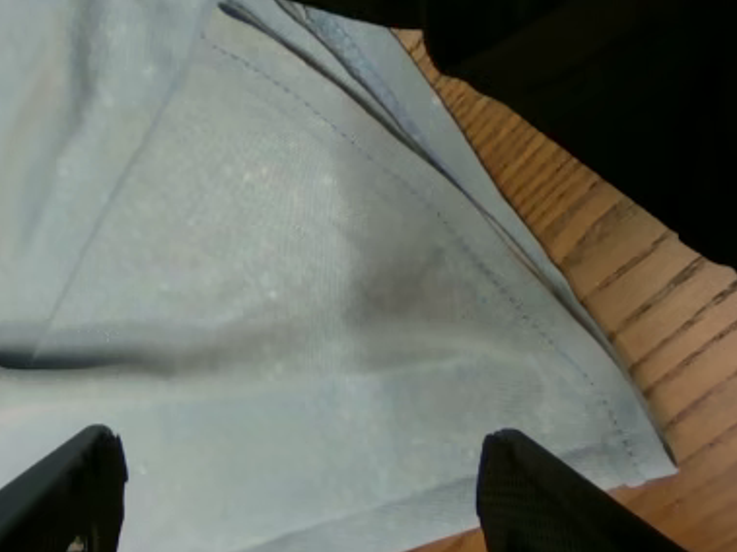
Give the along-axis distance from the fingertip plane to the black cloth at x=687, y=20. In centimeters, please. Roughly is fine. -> around 6 cm
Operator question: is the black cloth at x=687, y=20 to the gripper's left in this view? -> no
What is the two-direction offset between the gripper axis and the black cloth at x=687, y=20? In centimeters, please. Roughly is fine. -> right by 8 cm, up by 6 cm
